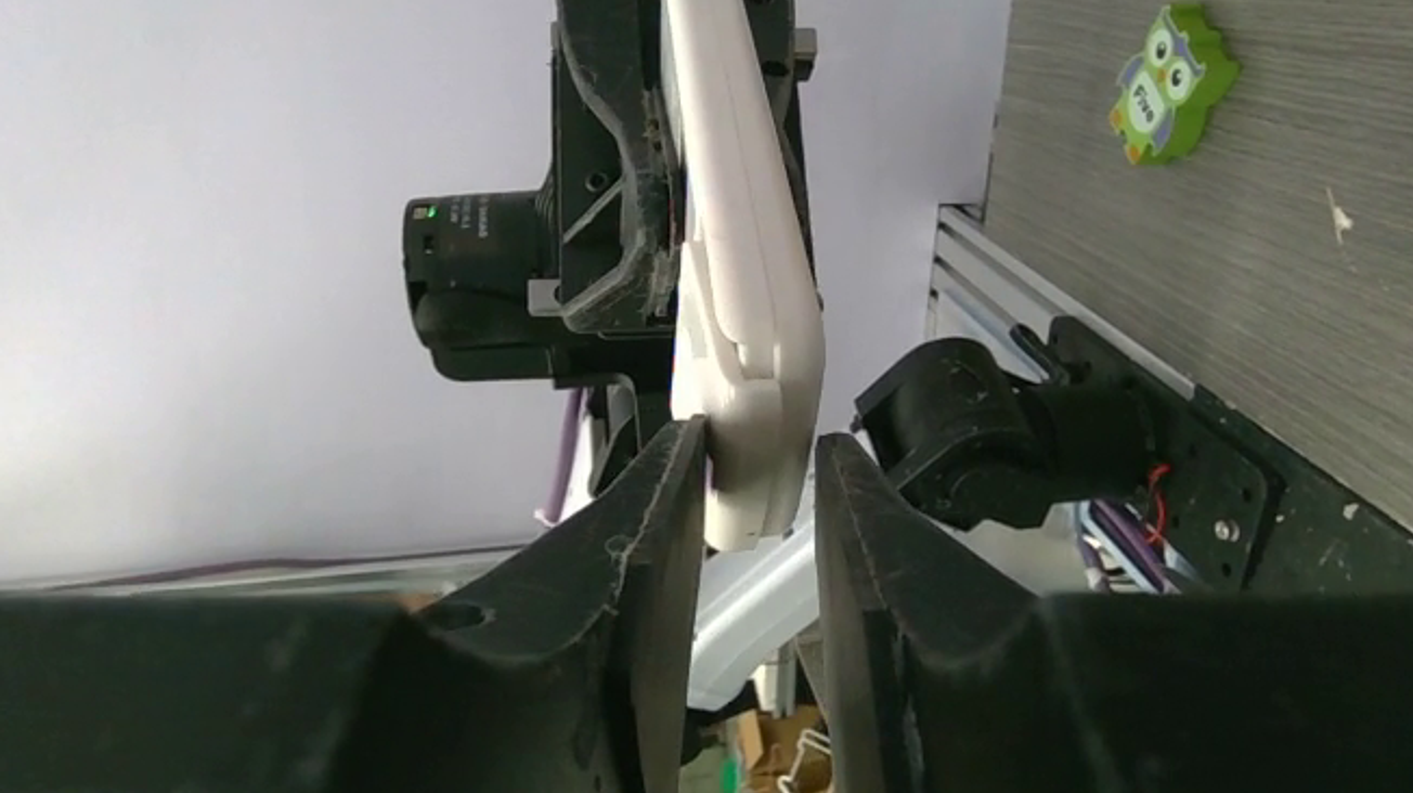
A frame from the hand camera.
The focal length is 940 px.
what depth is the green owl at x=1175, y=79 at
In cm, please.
about 43.6 cm
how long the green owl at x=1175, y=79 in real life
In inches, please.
about 2.8 in
